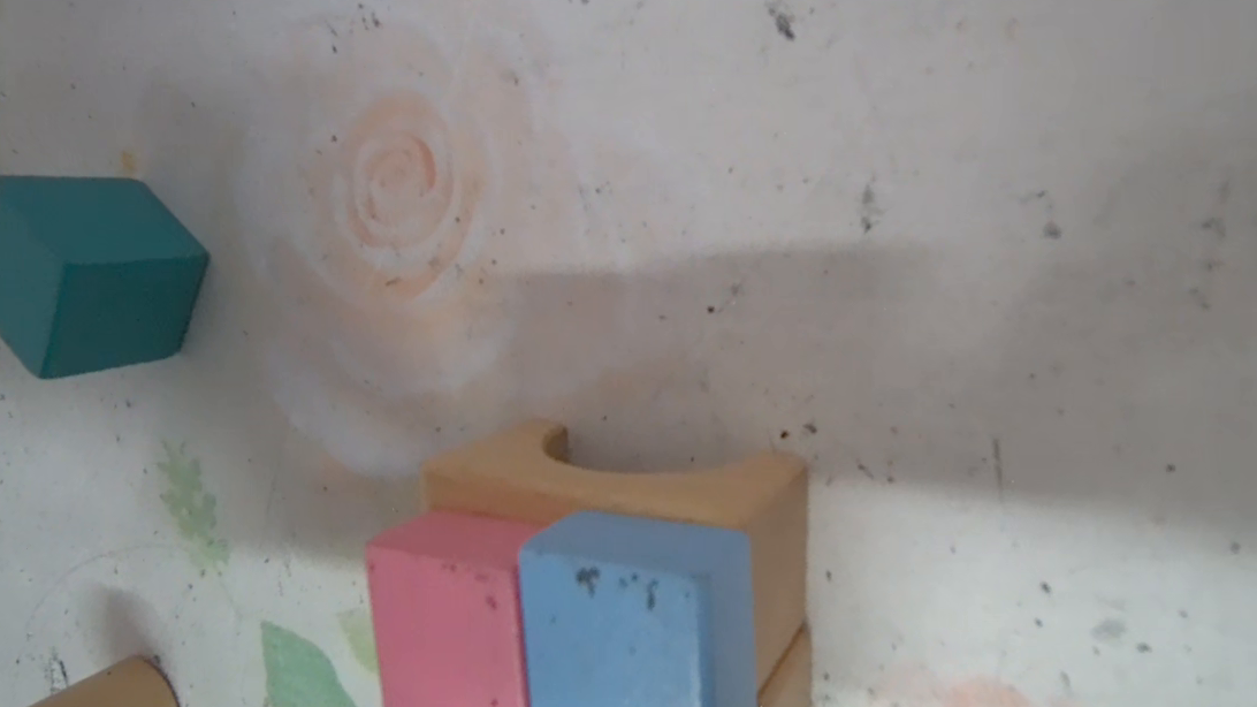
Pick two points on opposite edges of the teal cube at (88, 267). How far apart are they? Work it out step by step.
True span ≈ 4.1 cm
Edges: (87, 370), (90, 177)
Apparent span = √((90 − 87)² + (370 − 177)²) = 193 px
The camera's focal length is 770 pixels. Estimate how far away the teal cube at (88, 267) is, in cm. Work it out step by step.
Distance = focal length × true span / apparent span = 770 × 4.1 / 193 = 16.4 cm
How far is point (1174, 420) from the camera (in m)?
0.110
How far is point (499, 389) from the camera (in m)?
0.157
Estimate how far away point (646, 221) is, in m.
0.138
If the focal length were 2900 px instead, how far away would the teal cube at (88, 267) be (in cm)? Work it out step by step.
Distance = focal length × true span / apparent span = 2900 × 4.1 / 193 = 61.6 cm
